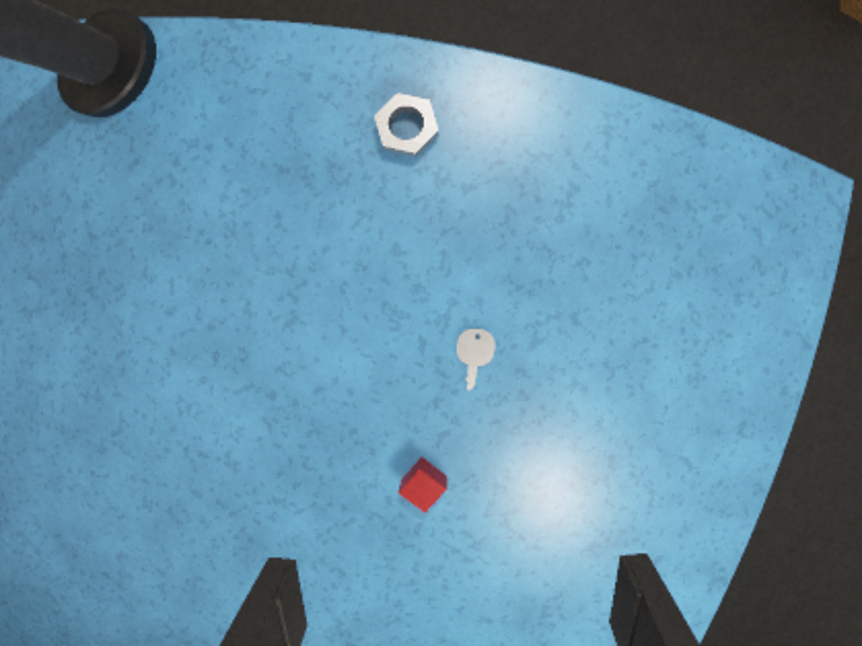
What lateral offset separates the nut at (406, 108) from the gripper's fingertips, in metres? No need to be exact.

Left by 0.03 m

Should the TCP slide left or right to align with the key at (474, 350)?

Right

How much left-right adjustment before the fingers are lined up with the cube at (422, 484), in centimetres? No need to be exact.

Left by 2 cm

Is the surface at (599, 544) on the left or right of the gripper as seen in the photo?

Right

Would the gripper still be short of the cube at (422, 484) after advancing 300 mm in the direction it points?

No

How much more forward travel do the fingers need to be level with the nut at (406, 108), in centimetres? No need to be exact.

28 cm

